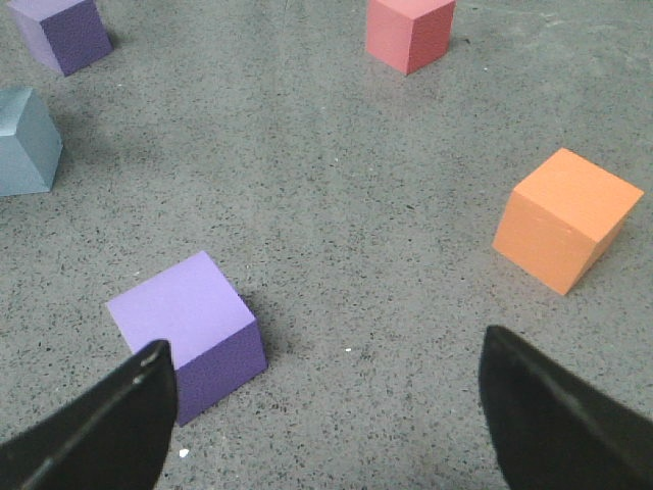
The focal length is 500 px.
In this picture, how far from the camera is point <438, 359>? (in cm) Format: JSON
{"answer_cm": 31.9}
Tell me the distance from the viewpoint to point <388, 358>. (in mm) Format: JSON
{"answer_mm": 320}
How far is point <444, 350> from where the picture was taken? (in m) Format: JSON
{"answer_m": 0.323}
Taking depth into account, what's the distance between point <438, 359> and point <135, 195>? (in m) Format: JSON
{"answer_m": 0.268}
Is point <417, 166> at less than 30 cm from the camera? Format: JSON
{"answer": false}
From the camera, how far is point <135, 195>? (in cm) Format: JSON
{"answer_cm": 41.1}
